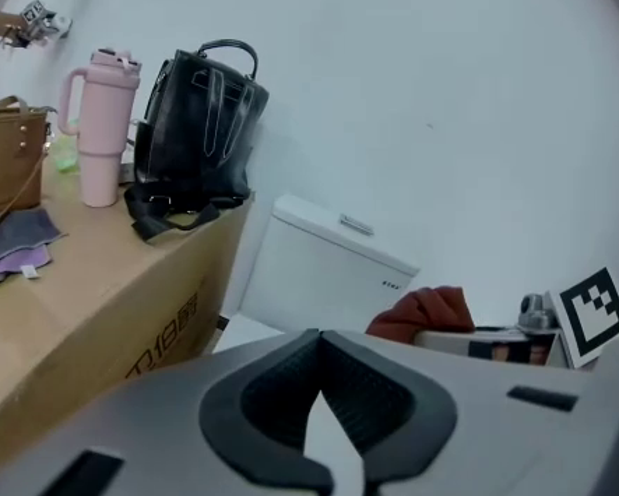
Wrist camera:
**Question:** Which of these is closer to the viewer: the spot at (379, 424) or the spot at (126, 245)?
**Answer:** spot at (379, 424)

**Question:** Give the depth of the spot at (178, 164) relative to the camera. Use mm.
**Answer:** 344

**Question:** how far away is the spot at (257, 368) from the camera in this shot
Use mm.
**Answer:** 68

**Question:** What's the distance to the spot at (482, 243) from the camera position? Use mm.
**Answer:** 613

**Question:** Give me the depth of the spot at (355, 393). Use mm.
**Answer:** 76

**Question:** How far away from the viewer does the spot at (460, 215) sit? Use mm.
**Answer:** 585

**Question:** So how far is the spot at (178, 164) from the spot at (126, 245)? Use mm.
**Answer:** 180

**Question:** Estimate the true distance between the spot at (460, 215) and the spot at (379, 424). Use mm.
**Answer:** 716

